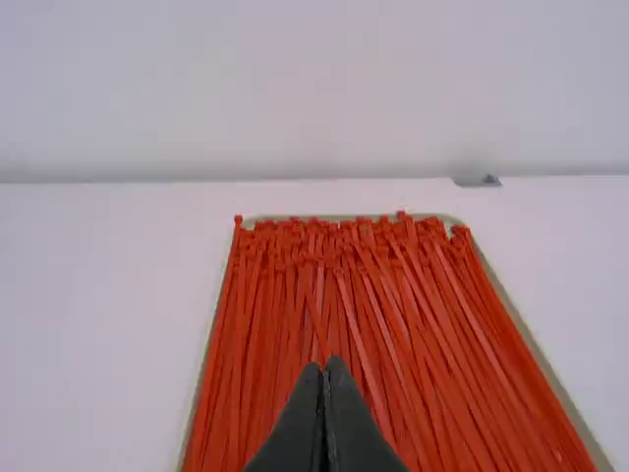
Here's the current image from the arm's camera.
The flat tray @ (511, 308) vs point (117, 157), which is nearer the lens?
The flat tray @ (511, 308).
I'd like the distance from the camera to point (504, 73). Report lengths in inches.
19.9 inches.
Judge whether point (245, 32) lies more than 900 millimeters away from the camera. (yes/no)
No.
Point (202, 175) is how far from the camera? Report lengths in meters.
0.562 meters.
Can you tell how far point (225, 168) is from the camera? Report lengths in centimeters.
55.8 centimeters.
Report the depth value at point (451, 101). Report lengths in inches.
20.6 inches.
